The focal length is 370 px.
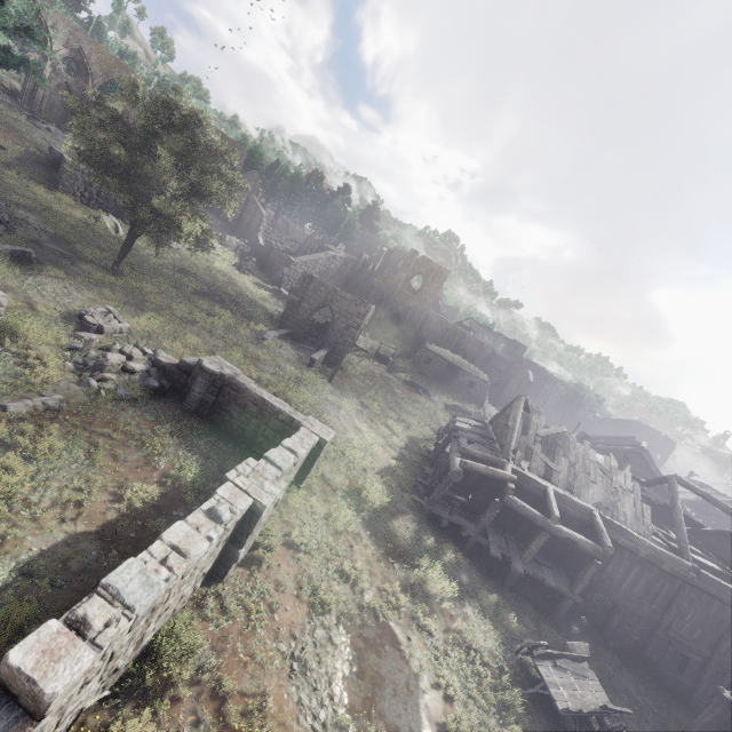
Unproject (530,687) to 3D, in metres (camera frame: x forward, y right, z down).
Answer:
(11.74, 5.27, 10.33)

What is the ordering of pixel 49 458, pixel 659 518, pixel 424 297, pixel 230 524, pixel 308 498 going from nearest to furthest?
pixel 230 524
pixel 49 458
pixel 308 498
pixel 659 518
pixel 424 297

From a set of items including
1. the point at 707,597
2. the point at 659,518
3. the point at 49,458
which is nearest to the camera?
the point at 49,458

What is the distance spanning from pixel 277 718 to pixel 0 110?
47.8 meters

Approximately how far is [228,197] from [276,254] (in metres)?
24.8

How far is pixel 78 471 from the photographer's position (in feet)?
31.1

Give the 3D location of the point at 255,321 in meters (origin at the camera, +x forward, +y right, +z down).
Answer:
(25.33, -7.64, -3.05)

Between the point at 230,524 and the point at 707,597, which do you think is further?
the point at 707,597

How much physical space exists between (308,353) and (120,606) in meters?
22.8

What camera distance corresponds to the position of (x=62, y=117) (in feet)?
135

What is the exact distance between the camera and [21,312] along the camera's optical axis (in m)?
12.5

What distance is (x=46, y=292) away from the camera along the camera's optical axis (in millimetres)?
15281

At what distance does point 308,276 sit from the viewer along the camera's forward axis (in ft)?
93.8

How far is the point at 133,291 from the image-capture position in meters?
20.2

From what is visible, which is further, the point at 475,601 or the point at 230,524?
the point at 475,601

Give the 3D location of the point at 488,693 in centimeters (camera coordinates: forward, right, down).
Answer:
(1076, 361, 963)

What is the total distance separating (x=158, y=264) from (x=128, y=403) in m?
17.0

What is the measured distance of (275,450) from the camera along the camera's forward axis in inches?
431

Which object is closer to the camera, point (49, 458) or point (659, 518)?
point (49, 458)

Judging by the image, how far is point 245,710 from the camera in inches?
285

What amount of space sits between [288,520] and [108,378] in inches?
313

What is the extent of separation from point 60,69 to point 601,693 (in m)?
64.4

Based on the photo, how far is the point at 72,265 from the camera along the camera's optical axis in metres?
18.3
